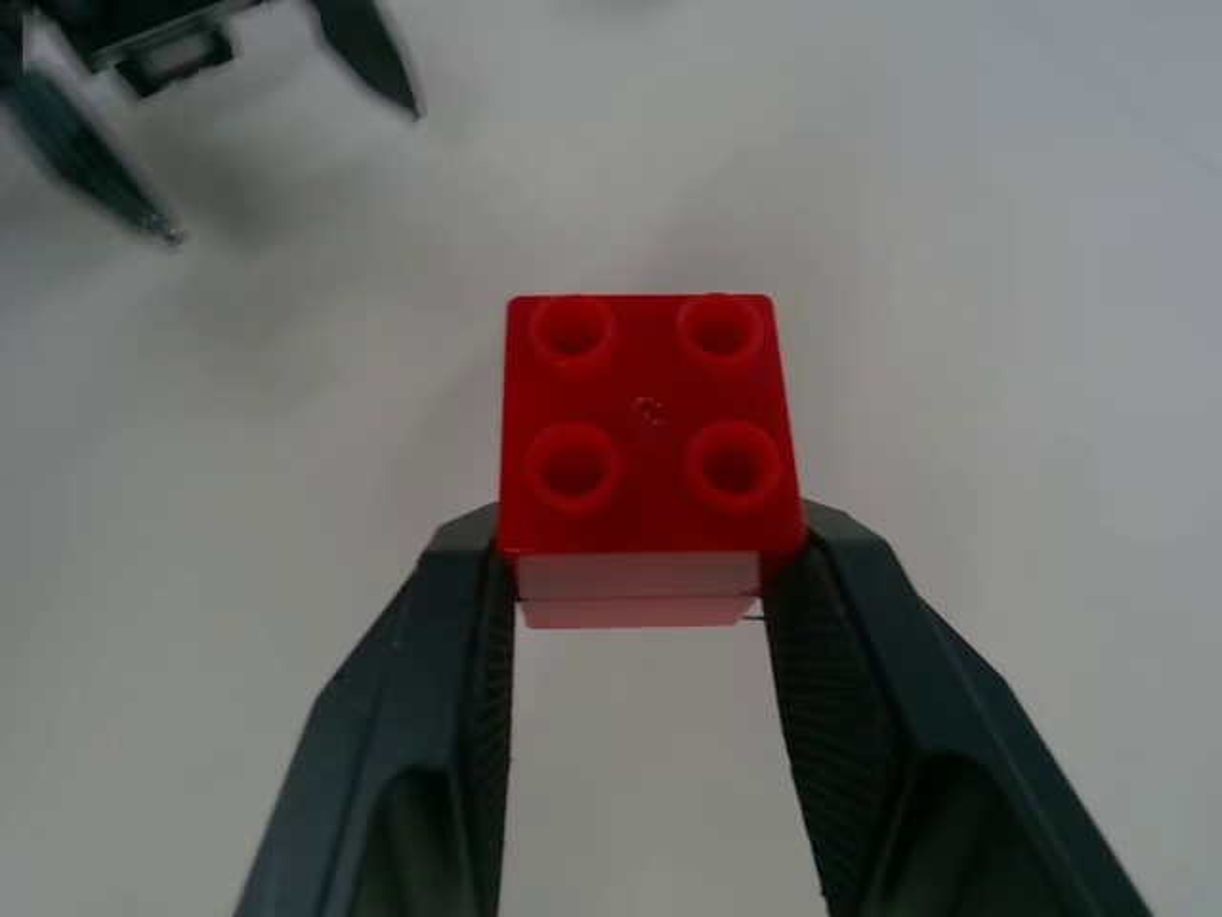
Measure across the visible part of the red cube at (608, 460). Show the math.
True size: about 3.1 cm
Edges: (503, 460), (793, 460)
Size in the image = 793 - 503 = 290 px
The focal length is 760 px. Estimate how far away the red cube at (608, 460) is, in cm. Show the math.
Distance from the camera = focal length * true size / size in the image = 760 * 3.1 / 290 = 8.1 cm
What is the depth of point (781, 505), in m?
0.079
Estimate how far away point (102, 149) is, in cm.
18.9
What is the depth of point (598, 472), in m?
0.081
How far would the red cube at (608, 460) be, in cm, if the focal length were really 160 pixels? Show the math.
Distance from the camera = focal length * true size / size in the image = 160 * 3.1 / 290 = 1.7 cm
